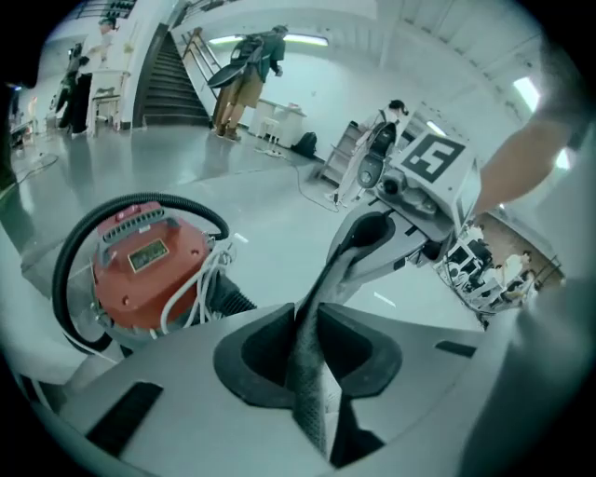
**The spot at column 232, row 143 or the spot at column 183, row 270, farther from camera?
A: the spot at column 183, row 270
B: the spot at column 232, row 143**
B

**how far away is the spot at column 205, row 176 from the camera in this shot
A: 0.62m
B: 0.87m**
A

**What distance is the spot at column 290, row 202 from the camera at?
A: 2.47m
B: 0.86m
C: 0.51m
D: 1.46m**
D

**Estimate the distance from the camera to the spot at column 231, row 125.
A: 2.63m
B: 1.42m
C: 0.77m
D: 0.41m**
B

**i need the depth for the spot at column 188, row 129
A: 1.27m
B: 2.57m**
A

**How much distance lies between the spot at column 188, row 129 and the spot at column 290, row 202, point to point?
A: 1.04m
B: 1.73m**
B

